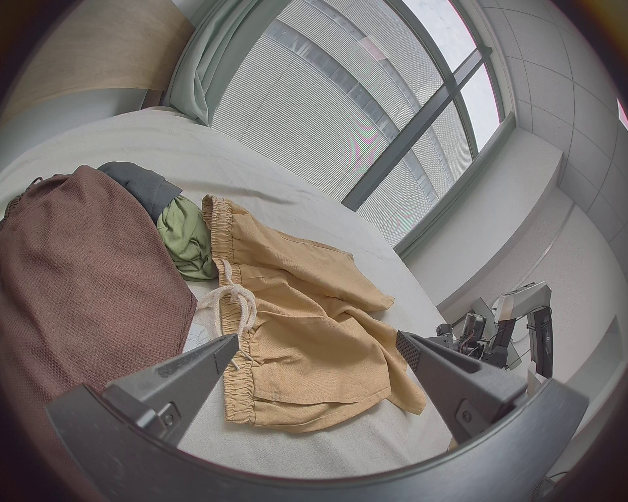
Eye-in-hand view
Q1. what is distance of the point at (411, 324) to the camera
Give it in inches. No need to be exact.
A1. 20

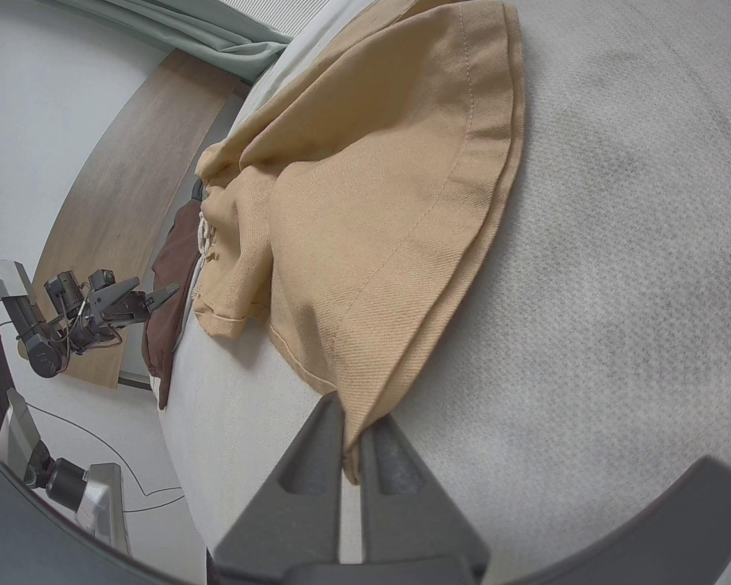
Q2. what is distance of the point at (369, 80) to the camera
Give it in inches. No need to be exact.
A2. 4

